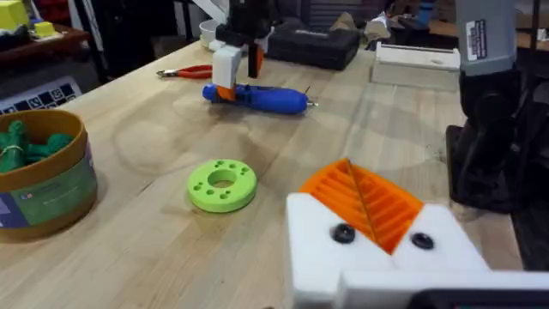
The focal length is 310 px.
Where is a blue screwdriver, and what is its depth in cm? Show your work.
Pixel: (268, 99)
Opposite edges: (202, 91), (316, 105)
Size in pixels = sqrt((316 - 202)**2 + (105 - 91)**2) = 115 px
True size ~ 22.5 cm
Distance = focal length * true size / size in pixels = 310 * 22.5 / 115 = 60.7 cm
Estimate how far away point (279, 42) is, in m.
0.801
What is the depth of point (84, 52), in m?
3.341
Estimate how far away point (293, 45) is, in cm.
78.7
